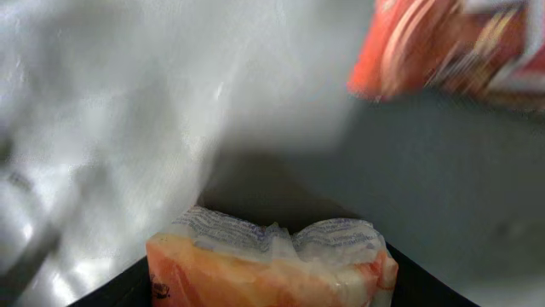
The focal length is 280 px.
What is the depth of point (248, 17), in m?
0.077
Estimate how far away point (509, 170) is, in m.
0.086
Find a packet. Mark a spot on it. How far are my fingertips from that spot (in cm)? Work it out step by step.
Where the fingertips would meet: pixel (271, 251), depth ≈ 9.5 cm
Packet: pixel (226, 263), depth ≈ 6.5 cm
Forward = object depth - fingertip depth = 6.5 - 9.5 = -3.0 cm
Right of the fingertips ≈ -1.0 cm
Down from the fingertips ≈ -0.8 cm
Distance = √(forward² + right² + down²) = √((-3.0)² + (-1.0)² + (-0.8)²) = 3.3 cm
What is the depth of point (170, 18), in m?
0.077
